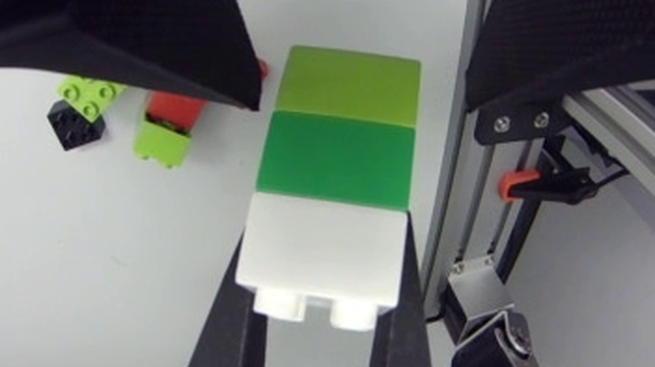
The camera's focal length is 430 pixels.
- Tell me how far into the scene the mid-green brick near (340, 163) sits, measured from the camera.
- Close to 8.6 centimeters.
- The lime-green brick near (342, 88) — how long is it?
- About 3.1 centimeters, I think.
